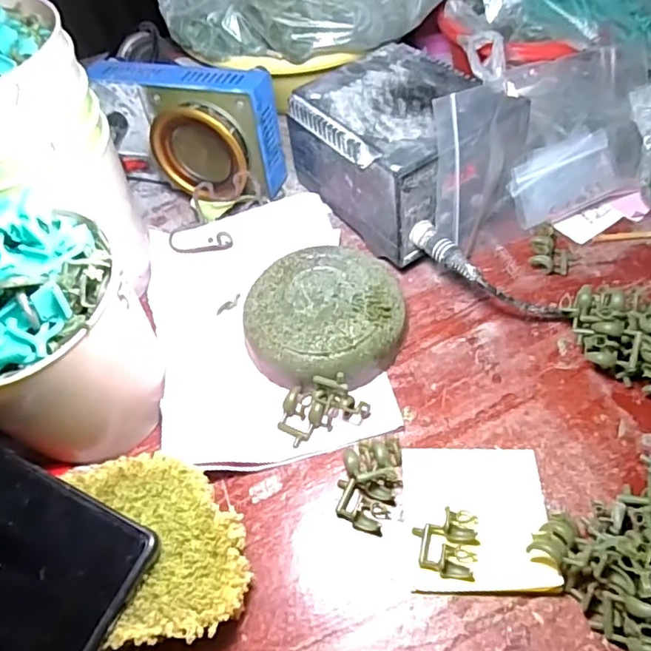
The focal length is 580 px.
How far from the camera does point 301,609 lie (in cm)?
30.2

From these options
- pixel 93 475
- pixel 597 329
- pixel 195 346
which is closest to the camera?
pixel 93 475

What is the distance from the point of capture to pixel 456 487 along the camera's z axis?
12.80 inches

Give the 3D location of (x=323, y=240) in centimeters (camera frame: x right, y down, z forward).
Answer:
(-0.1, -6.5, 44.3)

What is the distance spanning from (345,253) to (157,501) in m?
0.197

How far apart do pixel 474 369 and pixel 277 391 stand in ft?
0.421

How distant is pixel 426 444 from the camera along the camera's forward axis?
34.8cm

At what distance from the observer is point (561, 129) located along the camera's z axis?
415 millimetres

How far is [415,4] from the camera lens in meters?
0.445

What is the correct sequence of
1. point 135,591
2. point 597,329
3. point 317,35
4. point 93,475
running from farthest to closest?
point 317,35 → point 597,329 → point 93,475 → point 135,591

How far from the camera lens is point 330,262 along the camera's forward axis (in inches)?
15.36

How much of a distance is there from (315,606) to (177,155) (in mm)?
336

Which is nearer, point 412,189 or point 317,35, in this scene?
point 412,189

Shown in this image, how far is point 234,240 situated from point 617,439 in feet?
0.986

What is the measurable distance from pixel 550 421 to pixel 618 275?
13.1cm

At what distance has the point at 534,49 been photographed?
0.453 metres

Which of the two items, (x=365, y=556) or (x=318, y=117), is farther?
(x=318, y=117)

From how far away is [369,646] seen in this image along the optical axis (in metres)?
0.289

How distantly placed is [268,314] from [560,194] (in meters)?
0.232

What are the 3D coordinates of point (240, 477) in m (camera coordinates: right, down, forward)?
(-0.051, 0.091, 0.347)

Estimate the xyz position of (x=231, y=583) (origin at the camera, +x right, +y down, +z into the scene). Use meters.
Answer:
(-0.046, 0.128, 0.287)

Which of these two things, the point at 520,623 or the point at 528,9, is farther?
the point at 528,9

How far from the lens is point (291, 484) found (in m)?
0.342
